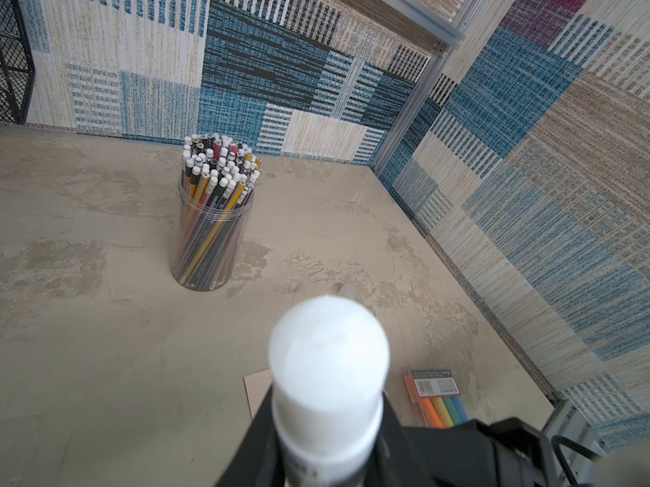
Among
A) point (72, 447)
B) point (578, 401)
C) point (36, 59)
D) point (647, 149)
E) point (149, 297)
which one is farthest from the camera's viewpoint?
point (578, 401)

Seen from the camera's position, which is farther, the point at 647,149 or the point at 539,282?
the point at 539,282

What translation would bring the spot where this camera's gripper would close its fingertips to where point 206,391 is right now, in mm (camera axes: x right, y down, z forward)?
(-133, 108, 219)

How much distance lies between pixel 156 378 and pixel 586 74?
2.692 ft

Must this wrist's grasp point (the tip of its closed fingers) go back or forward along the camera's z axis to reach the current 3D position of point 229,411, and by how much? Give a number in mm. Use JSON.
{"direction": "forward", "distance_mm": 217}

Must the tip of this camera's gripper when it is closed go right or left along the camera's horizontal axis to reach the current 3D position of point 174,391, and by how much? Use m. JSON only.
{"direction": "left", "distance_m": 0.162}

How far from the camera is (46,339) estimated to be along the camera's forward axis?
284 millimetres

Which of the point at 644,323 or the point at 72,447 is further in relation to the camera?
the point at 644,323

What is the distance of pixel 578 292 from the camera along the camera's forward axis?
21.23 inches

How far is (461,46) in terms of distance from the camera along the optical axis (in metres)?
0.673

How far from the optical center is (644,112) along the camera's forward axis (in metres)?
0.445

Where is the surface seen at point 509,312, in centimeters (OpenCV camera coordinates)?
(43.4, 15.0, 64.4)

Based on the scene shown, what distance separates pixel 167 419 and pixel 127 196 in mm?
315

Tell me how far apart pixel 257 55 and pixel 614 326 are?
0.832 metres

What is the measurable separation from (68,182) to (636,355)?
38.19 inches

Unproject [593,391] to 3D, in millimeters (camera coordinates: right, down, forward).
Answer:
(525, 269, 539)

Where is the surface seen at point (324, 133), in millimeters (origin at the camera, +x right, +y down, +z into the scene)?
(-2, -285, 745)

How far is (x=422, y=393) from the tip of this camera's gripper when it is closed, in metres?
0.381

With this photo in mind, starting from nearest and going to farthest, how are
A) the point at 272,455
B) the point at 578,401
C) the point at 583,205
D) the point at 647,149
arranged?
the point at 272,455, the point at 647,149, the point at 583,205, the point at 578,401

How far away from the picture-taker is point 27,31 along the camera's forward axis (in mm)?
379

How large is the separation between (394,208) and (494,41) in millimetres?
425

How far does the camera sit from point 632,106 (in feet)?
1.492

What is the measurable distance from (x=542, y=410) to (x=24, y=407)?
748 mm

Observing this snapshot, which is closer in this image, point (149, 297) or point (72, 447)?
point (72, 447)

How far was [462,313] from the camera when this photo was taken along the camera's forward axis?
60.2cm

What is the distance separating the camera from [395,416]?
0.076 metres

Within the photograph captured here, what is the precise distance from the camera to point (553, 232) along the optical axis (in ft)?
1.839
